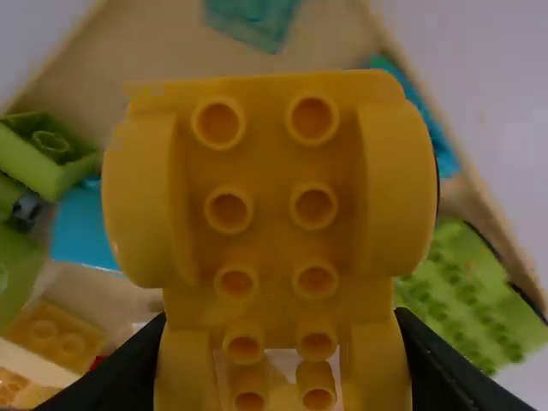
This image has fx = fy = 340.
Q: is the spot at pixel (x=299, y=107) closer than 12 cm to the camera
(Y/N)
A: Y
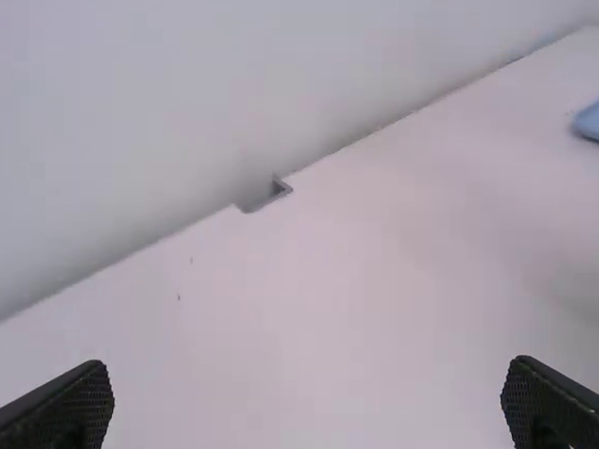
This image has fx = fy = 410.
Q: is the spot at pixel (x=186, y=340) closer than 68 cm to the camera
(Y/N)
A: Y
